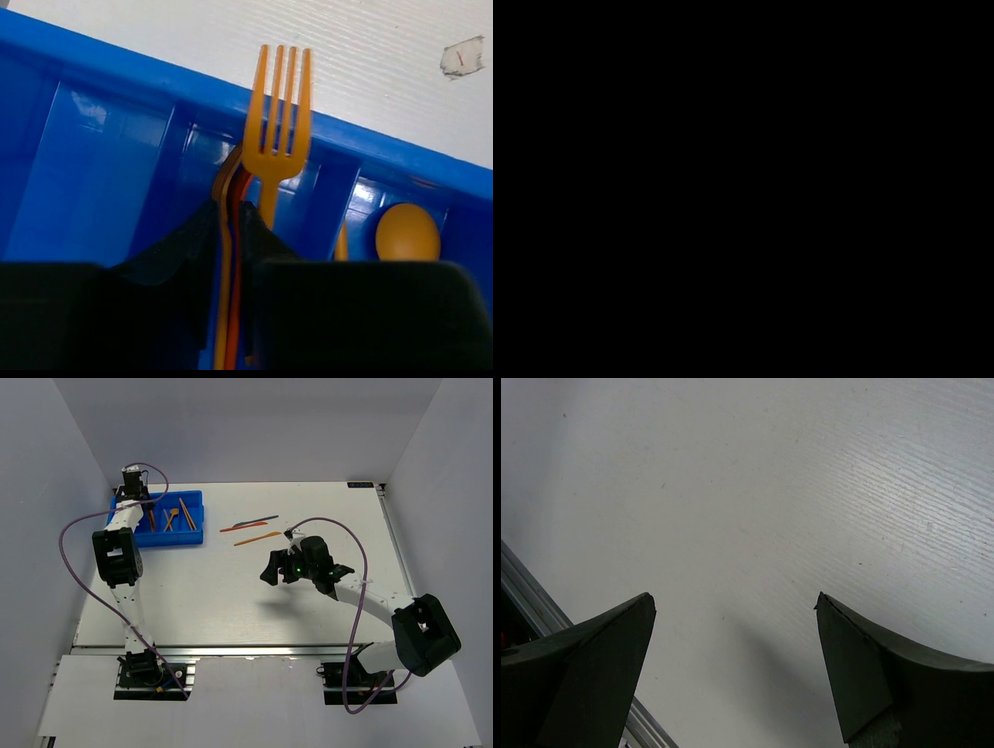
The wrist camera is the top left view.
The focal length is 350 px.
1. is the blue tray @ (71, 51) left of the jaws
Yep
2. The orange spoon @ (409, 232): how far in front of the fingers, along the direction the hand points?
Close to 0.5 in.
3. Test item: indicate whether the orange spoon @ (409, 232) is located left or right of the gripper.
Right!
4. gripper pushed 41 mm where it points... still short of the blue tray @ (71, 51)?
Nope
